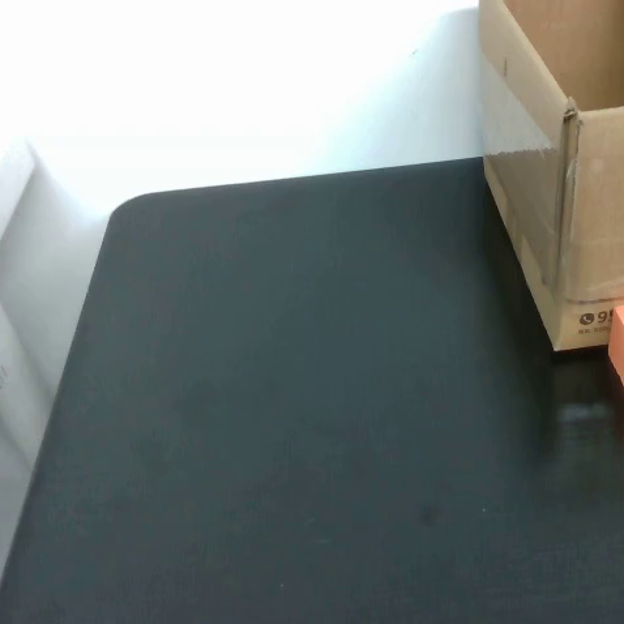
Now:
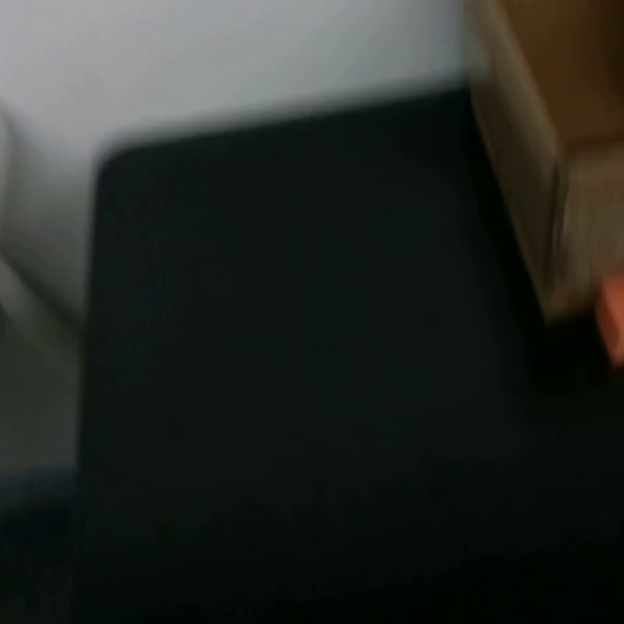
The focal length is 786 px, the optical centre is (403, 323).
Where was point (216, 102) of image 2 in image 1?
[241, 166]
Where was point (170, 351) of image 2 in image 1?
[153, 357]
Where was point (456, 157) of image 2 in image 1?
[469, 219]
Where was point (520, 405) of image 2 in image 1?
[525, 423]
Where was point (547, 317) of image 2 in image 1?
[557, 348]
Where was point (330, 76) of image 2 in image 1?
[354, 152]
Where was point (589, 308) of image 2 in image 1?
[602, 340]
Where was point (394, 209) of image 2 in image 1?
[404, 255]
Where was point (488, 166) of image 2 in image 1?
[501, 228]
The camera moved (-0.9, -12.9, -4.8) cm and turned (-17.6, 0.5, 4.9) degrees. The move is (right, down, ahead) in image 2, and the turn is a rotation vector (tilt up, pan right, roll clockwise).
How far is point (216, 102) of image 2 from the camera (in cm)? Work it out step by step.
Same point in image 1: (241, 166)
Lens distortion: small
With the camera's turn undone = (241, 166) rotated by (17.6, -0.5, -4.9) degrees = (189, -94)
Shift in y = -94 - 102 = -196 px
Pixels from centre = -94 - 323 = -417 px
Depth = (focal length * move down - pixels from centre * move ahead) / shift = (786 * (-12.9) - (-417) * (-4.8)) / (-196) = (-10139.4 - 2001.6) / (-196) = -12141 / (-196) = 61.9 cm
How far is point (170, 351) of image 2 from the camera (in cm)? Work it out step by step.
Same point in image 1: (153, 357)
Lens distortion: small
With the camera's turn undone = (153, 357) rotated by (17.6, -0.5, -4.9) degrees = (131, 133)
Shift in y = 133 - 351 = -218 px
Pixels from centre = 133 - 323 = -190 px
Depth = (focal length * move down - pixels from centre * move ahead) / shift = (786 * (-12.9) - (-190) * (-4.8)) / (-218) = (-10139.4 - 912) / (-218) = -11051.4 / (-218) = 50.7 cm
